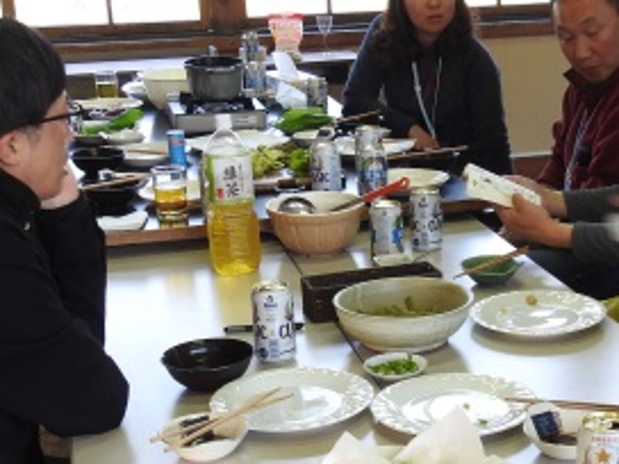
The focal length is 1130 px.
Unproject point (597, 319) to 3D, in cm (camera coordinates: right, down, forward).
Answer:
(48, 15, 186)

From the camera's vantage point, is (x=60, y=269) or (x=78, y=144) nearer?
(x=60, y=269)

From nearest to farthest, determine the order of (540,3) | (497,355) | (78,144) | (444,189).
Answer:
(497,355), (444,189), (78,144), (540,3)

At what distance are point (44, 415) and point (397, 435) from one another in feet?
1.52

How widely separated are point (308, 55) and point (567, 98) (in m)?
2.36

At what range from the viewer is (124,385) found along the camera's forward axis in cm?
159

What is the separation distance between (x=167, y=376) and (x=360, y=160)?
113cm

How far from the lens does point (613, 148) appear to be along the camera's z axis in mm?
2757

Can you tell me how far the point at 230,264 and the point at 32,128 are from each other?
0.75m

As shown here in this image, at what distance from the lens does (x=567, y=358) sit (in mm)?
1741

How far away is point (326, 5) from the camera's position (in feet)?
18.4

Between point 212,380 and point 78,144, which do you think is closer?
point 212,380

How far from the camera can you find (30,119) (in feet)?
5.38

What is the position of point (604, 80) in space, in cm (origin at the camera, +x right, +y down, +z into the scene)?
(75, -39, 284)

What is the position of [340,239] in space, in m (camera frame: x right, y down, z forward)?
(0.07, 0.02, 2.42)

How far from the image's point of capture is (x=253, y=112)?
3692mm

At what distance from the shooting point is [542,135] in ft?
18.7

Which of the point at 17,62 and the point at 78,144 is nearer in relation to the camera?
the point at 17,62

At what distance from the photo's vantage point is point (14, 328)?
59.0 inches

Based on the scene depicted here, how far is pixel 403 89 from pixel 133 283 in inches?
64.5

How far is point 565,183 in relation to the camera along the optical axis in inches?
120

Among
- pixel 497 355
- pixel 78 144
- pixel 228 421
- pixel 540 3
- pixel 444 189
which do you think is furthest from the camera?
pixel 540 3

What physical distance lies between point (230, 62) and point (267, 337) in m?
2.27
